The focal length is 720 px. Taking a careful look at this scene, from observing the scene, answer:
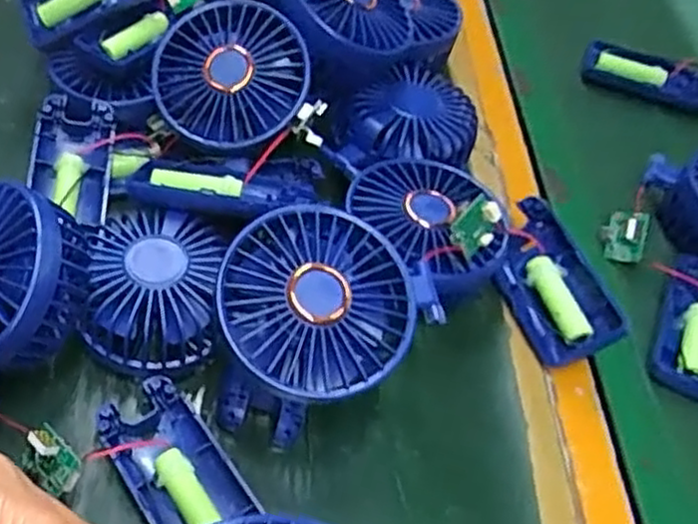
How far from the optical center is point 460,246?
37.8 centimetres

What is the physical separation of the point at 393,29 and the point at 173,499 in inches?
11.98

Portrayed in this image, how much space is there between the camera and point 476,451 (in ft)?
1.23

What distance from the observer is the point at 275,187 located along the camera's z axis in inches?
15.64

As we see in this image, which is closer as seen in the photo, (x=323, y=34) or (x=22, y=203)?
(x=22, y=203)

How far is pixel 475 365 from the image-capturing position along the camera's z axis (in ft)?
1.35

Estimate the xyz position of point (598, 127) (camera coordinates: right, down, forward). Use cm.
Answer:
(19.5, -11.0, 65.0)

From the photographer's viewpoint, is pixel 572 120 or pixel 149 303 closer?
pixel 149 303

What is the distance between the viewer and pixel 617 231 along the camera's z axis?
0.49m

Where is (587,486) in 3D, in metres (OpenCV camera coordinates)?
(0.108, 0.106, 0.376)

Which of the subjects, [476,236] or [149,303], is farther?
[476,236]

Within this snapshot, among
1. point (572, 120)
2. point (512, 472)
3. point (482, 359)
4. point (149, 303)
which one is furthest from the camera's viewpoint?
point (572, 120)

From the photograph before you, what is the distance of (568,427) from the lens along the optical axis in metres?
0.39

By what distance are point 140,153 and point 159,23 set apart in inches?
3.37

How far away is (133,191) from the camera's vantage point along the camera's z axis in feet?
1.20

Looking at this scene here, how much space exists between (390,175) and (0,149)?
24.4 centimetres

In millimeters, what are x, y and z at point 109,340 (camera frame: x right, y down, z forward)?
(-117, 38, 336)

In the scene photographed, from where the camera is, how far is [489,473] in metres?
0.37

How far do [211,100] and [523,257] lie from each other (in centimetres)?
19.7

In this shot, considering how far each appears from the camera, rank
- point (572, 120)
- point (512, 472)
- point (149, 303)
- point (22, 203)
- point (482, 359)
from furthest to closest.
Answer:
point (572, 120)
point (482, 359)
point (512, 472)
point (149, 303)
point (22, 203)

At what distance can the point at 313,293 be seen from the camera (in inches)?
12.42

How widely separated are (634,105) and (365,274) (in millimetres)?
383

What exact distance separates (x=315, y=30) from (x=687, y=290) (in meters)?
0.26
